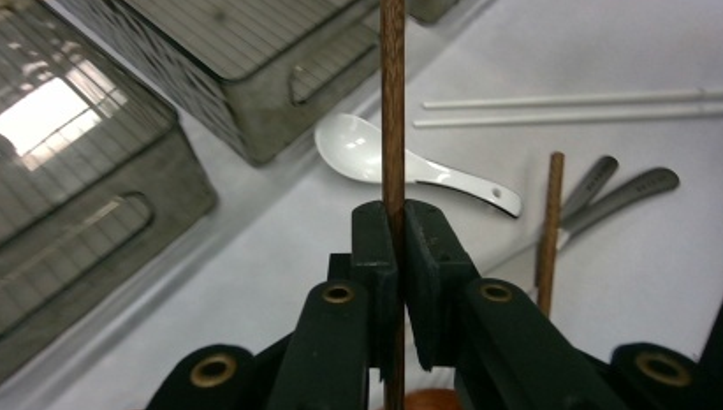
**how far away is pixel <671, 168> from the camera in this shot
(A) 26.1 cm
(B) 15.1 cm
(C) 8.7 cm
(D) 5.0 cm**
(A)

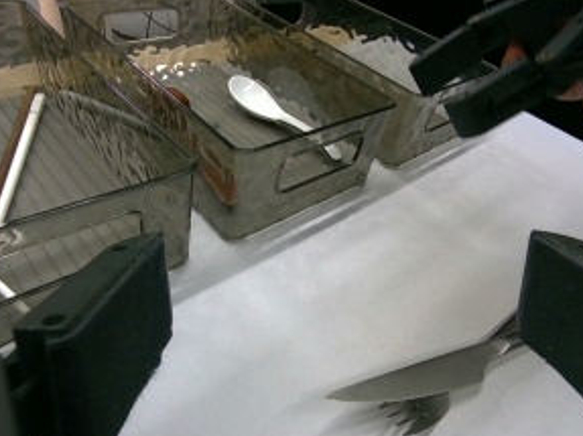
**how far away is pixel <565, 282> from the camera in this shot
(A) 28.7 cm
(B) 54.9 cm
(C) 7.8 cm
(D) 15.0 cm**
(C)

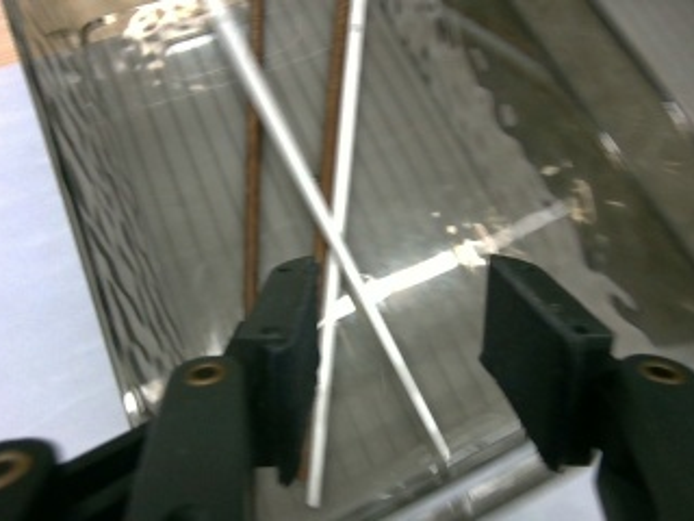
**how far away is pixel <506, 439> from the camera in this shot
(A) 6.3 cm
(B) 10.7 cm
(C) 18.2 cm
(D) 30.9 cm**
(C)

